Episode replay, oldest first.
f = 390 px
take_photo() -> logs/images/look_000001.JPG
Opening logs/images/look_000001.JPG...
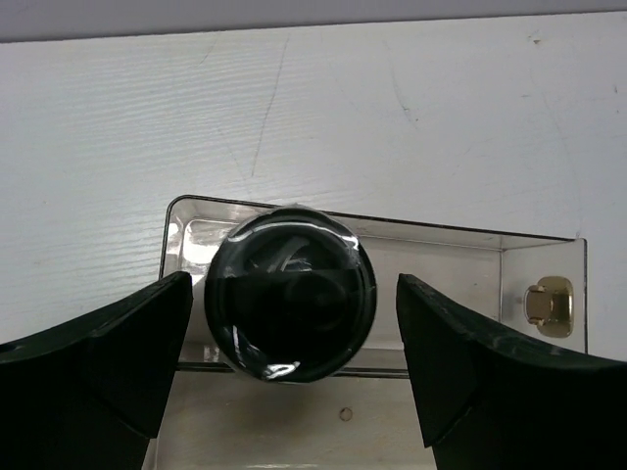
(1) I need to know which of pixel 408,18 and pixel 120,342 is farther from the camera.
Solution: pixel 408,18
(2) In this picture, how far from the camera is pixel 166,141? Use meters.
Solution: 0.238
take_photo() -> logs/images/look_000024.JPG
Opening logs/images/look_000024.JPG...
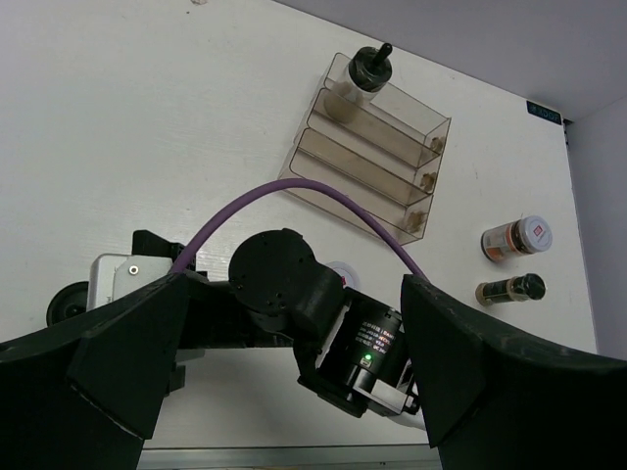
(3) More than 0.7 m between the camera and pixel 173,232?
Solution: No.
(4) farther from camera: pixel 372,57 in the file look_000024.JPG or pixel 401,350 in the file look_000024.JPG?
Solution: pixel 372,57 in the file look_000024.JPG
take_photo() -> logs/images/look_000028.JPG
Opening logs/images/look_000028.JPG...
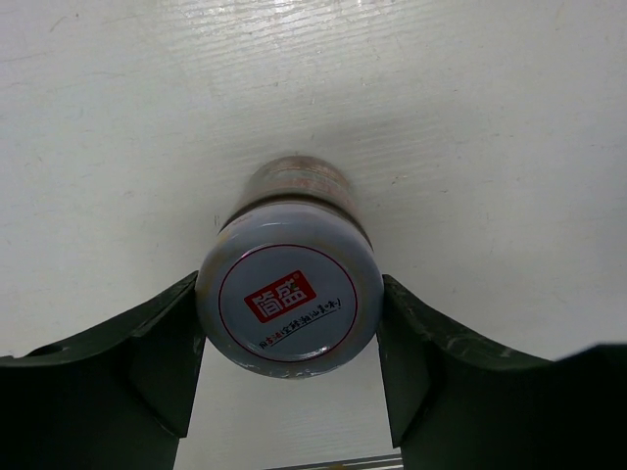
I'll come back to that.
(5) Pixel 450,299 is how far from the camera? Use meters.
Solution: 0.231
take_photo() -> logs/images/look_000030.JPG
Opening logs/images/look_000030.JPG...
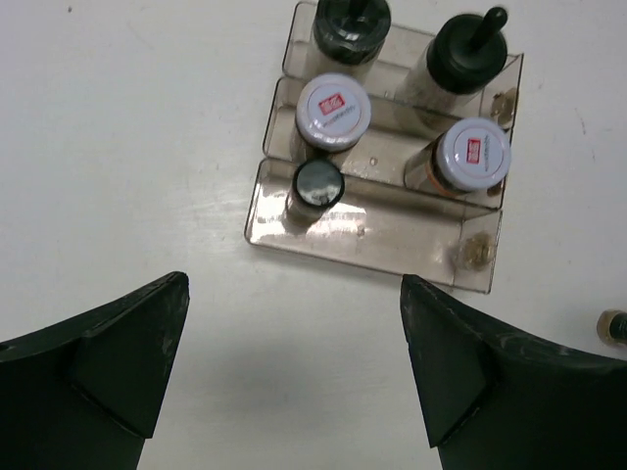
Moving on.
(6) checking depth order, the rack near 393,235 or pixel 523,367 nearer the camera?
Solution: pixel 523,367
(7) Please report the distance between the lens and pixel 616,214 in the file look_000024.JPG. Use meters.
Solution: 0.801
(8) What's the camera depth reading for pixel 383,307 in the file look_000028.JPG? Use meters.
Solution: 0.124
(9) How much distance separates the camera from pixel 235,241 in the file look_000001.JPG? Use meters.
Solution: 0.130
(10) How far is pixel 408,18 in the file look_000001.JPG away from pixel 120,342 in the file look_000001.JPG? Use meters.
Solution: 0.288
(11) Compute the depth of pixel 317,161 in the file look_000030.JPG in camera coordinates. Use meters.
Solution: 0.295
